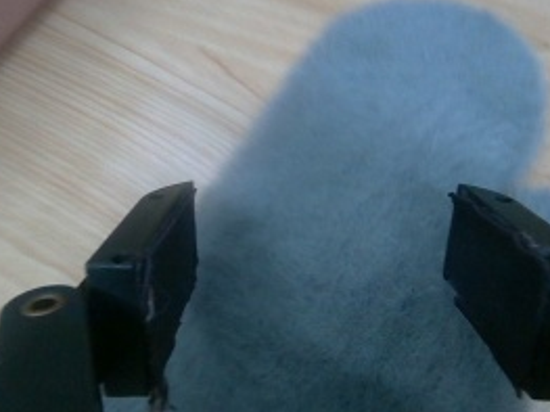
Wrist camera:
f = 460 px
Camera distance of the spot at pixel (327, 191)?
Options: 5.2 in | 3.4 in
5.2 in
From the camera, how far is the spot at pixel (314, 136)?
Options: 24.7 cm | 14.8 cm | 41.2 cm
14.8 cm
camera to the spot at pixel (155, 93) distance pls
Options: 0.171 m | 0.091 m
0.171 m
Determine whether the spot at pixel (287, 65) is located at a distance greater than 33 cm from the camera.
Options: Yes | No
No
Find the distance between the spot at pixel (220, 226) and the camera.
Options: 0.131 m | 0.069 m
0.131 m
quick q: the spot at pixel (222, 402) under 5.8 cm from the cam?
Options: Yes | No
No
